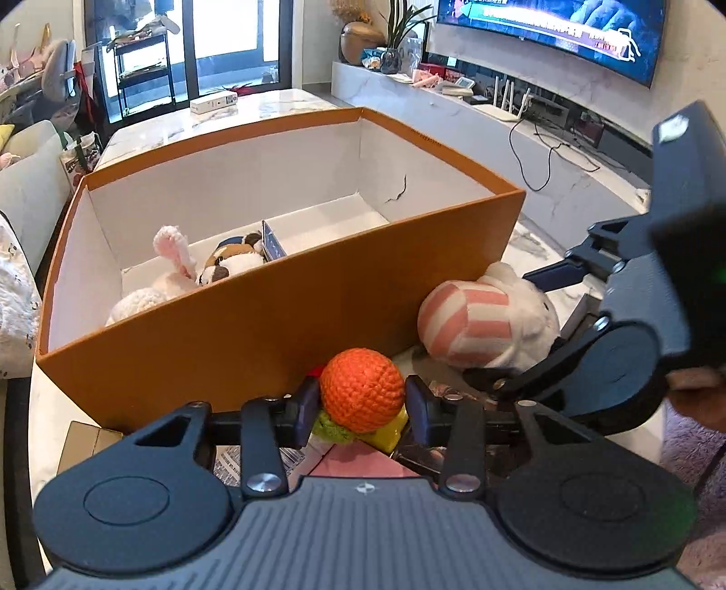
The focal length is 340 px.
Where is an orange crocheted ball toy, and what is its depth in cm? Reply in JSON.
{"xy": [361, 385], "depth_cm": 14.5}
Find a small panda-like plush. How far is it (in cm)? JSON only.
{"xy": [235, 254], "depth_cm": 22.4}
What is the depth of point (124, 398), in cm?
13.3
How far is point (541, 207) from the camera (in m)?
1.153
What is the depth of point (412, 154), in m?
0.307
